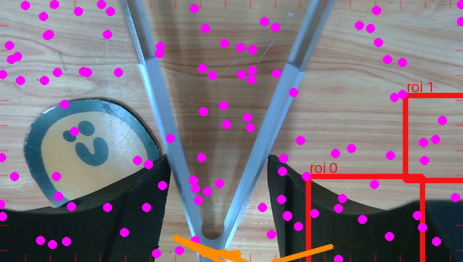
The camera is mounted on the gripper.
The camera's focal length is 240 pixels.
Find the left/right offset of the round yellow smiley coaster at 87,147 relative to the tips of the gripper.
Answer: Left by 8.3 cm.
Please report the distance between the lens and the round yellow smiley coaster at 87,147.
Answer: About 14.7 cm.
